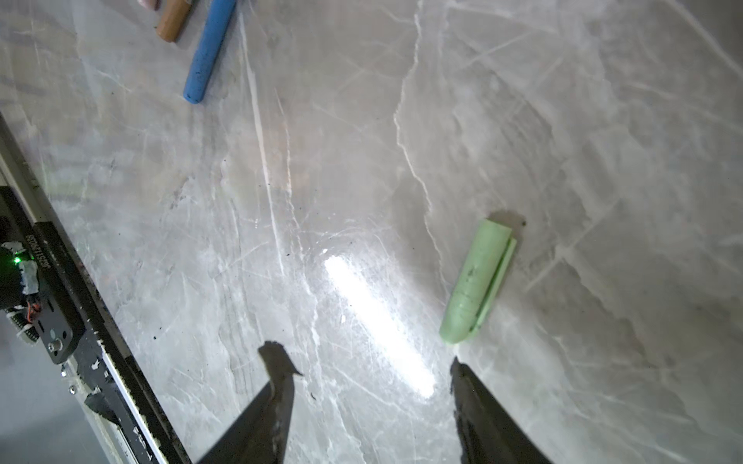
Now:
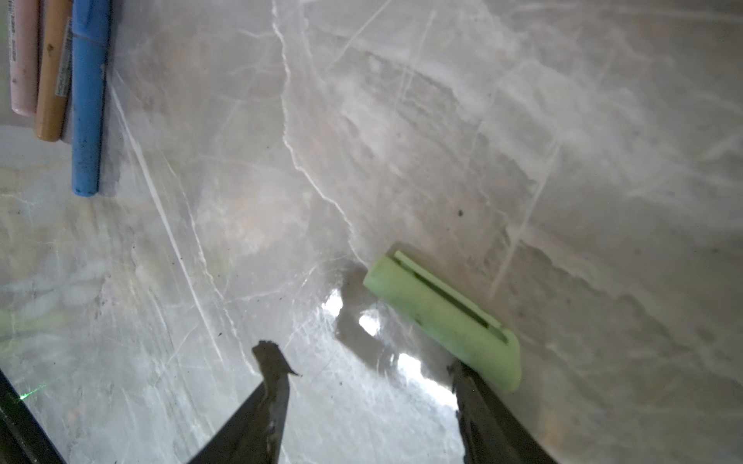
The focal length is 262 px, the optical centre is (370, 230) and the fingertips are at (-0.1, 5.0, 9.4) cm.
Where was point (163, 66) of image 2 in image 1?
[298, 12]
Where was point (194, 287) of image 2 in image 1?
[274, 210]
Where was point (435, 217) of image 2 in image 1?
[503, 220]
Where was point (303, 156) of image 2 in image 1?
[407, 136]
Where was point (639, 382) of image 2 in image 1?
[611, 379]
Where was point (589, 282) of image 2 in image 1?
[602, 303]
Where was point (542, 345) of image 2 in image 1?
[551, 336]
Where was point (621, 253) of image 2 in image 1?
[632, 290]
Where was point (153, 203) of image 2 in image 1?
[254, 129]
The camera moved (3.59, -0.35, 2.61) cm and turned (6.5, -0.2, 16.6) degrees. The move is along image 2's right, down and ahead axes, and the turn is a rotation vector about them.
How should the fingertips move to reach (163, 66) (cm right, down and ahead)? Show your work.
Same point in image 1: (298, 12)
Lens distortion: small
With the camera's turn undone = (298, 12) rotated by (-6.5, 0.2, -16.6) degrees = (254, 84)
Shift in x = 254 − 163 = 91 px
Pixels from centre = 254 − 370 = -116 px
Depth = (focal length × move right − pixels from centre × move ahead) ÷ shift = (262 × 3.59 − (-116) × 2.61) ÷ 91 = (940.58 − (-302.76)) ÷ 91 = 1243.34 ÷ 91 = 13.7 cm
Right of the camera ≈ -10.9 cm
Down from the camera ≈ -8.1 cm
From the fingertips = (right, down, depth) − fingertips = (-10.9, -8.1, 13.7) − (-0.1, 5.0, 9.4) = (-10.8, -13.1, 4.3) cm
Is that point where the fingertips would close? no
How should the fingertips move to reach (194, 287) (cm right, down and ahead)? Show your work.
Same point in image 1: (274, 210)
Lens distortion: small
With the camera's turn undone = (274, 210) rotated by (-6.5, 0.2, -16.6) degrees = (277, 268)
Shift in x = 277 − 194 = 83 px
Pixels from centre = 277 − 370 = -93 px
Depth = (focal length × move right − pixels from centre × move ahead) ÷ shift = (262 × 3.59 − (-93) × 2.61) ÷ 83 = (940.58 − (-242.73)) ÷ 83 = 1183.31 ÷ 83 = 14.3 cm
Right of the camera ≈ -9.7 cm
Down from the camera ≈ 2.9 cm
From the fingertips = (right, down, depth) − fingertips = (-9.7, 2.9, 14.3) − (-0.1, 5.0, 9.4) = (-9.6, -2.1, 4.9) cm
Is that point where the fingertips would close? no
